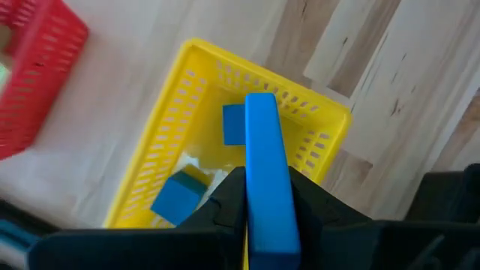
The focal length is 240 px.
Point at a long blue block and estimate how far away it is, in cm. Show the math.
Position in the image: (268, 180)
Opposite edges: (245, 182), (290, 180)
Span in pixels = sqrt((290 - 245)**2 + (182 - 180)**2) = 45 px
Real span ~ 1.5 cm
Depth = focal length * real span / span in pixels = 240 * 1.5 / 45 = 8.0 cm
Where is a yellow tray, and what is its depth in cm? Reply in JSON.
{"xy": [178, 142], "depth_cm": 20.2}
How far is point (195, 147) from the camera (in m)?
0.211
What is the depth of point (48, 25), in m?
0.168
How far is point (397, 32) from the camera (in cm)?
19.7
